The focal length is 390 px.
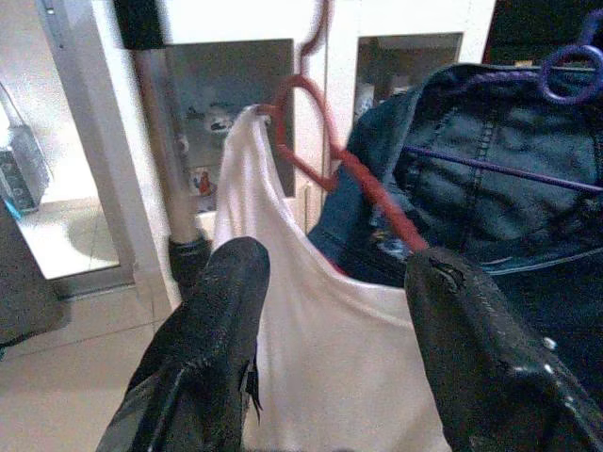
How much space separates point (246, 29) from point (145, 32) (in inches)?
19.03

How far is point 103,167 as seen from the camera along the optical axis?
3.052 feet

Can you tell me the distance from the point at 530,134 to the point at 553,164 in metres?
0.030

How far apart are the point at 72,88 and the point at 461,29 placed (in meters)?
0.856

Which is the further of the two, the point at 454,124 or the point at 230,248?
the point at 454,124

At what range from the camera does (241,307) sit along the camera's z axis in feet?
0.236

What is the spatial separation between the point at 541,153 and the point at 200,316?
0.306 metres

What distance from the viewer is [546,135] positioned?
292mm

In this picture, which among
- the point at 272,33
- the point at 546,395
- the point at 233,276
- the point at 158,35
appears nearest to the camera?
the point at 546,395

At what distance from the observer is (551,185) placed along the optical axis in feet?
0.919

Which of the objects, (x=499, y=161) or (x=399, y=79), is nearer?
(x=499, y=161)

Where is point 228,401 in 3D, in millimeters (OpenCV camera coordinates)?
(-13, 30, 65)

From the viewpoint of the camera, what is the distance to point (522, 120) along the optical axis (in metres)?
0.301

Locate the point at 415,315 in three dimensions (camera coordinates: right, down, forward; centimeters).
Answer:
(2.8, 2.3, 9.5)

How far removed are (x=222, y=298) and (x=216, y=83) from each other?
33.34 inches

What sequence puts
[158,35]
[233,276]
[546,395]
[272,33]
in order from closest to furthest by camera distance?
[546,395] < [233,276] < [158,35] < [272,33]

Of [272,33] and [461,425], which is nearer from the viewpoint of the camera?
[461,425]

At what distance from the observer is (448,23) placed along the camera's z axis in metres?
0.780

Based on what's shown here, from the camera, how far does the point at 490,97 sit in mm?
311

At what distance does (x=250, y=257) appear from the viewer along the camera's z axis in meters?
0.088

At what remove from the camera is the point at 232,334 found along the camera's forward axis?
0.066m

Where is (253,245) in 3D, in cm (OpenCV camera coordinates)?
(-1.2, 0.5, 9.4)

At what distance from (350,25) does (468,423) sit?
76.4 cm
